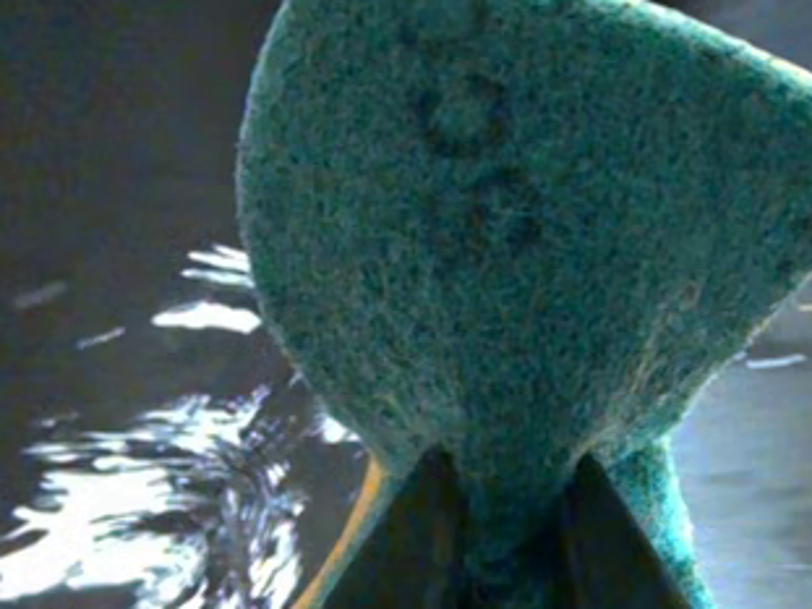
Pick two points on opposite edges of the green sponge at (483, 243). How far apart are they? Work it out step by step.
Actual size ≈ 5.5 cm
Endpoints: (247, 116), (715, 369)
Size in the image = sqrt((715 - 247)^2 + (369 - 116)^2) = 532 px
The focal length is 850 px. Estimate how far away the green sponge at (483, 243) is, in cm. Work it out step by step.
Distance = focal length * actual size / size in the image = 850 * 5.5 / 532 = 8.8 cm
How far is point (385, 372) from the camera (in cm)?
8.8
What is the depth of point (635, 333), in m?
0.083
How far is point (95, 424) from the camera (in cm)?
18.7
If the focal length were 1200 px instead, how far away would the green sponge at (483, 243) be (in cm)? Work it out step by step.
Distance = focal length * actual size / size in the image = 1200 * 5.5 / 532 = 12.4 cm
